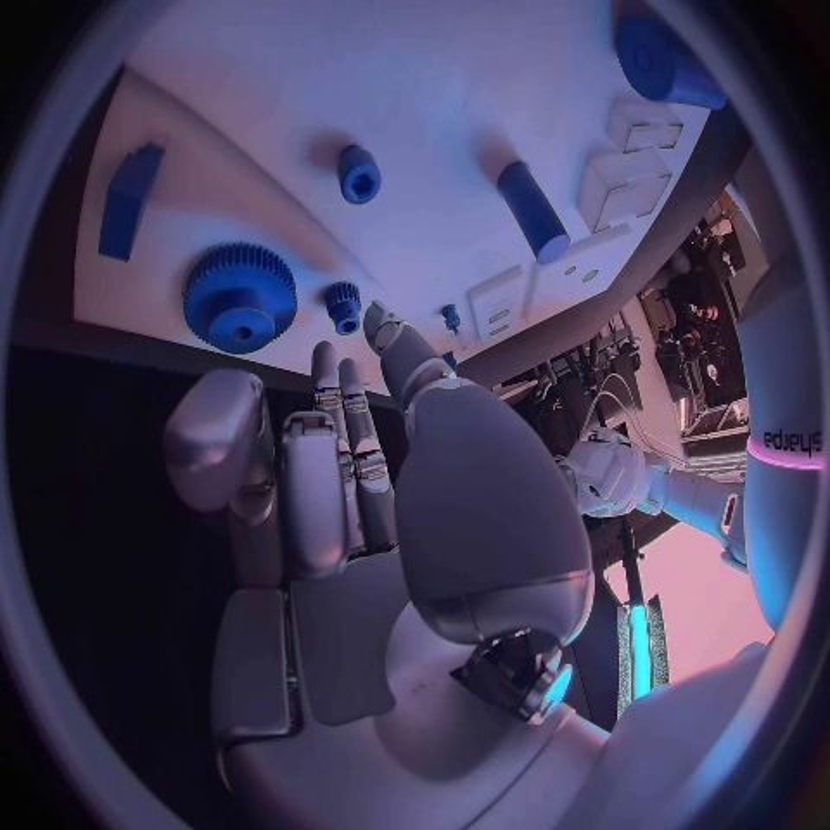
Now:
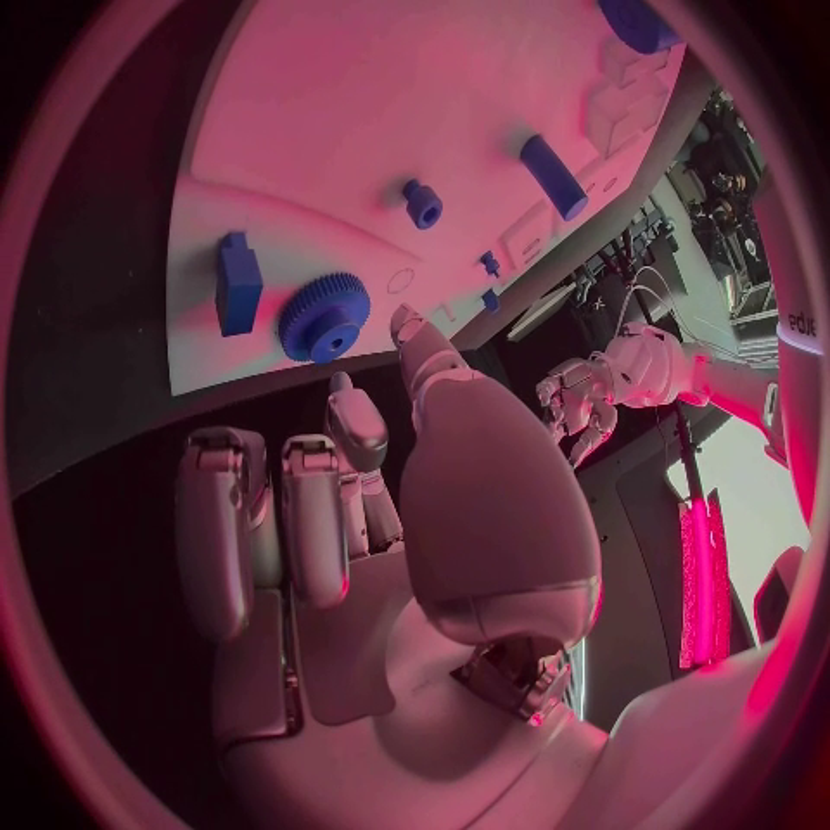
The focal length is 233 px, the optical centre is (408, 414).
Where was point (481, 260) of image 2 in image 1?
[442, 311]
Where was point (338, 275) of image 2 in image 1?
[260, 250]
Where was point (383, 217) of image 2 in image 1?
[314, 181]
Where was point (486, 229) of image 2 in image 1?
[451, 271]
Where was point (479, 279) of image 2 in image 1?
[439, 333]
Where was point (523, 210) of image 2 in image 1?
[495, 269]
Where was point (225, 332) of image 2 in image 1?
[100, 246]
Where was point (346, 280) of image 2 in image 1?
[268, 260]
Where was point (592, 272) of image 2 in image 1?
[555, 373]
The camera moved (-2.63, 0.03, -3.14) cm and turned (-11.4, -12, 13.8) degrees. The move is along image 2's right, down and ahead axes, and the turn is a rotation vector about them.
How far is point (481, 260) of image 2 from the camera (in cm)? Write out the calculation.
Match in image 1: (442, 311)
Lens distortion: too large to triangulate
Depth ≈ 20.0 cm
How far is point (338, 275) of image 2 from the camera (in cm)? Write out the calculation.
Match in image 1: (260, 250)
Lens distortion: too large to triangulate
Depth ≈ 11.8 cm
